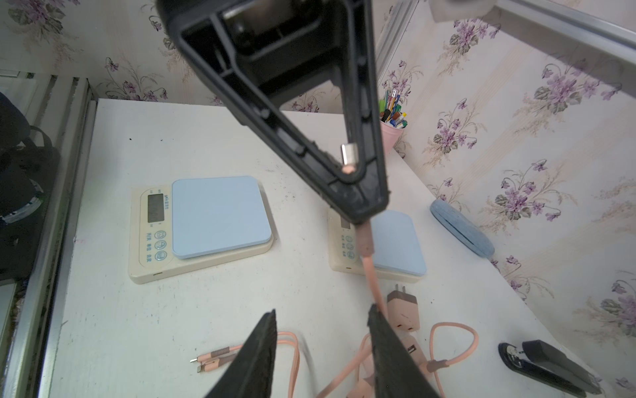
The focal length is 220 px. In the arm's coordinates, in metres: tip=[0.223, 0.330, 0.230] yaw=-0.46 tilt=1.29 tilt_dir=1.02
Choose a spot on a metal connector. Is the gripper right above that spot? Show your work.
Metal connector: at (348, 153)
Going straight down, the gripper lands: below the image
Error right in the image ≈ -0.008 m
Error up in the image ≈ 0.039 m
Image right, in the arm's axes = (cos(yaw), sin(yaw)) = (cos(-0.46), sin(-0.46)) = (0.896, -0.444)
Image up, in the arm's axes = (-sin(yaw), cos(yaw)) = (0.444, 0.896)
Move = error right × image right + error up × image up = -0.008 × (0.896, -0.444) + 0.039 × (0.444, 0.896) = (0.010, 0.038) m
Goal = tip + move = (0.223, 0.330) + (0.010, 0.038) = (0.233, 0.368) m
Distance to move = √(0.010² + 0.038²) = 0.039 m
Lined up (within 0.02 m)? 0.039 ≥ 0.02, so no
